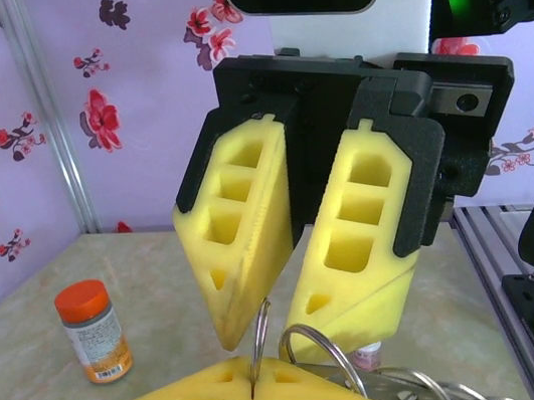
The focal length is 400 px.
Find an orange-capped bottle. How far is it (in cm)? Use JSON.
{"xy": [83, 306], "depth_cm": 39.5}
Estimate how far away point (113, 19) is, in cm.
67.1
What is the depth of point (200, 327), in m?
0.51
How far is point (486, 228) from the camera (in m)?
0.61
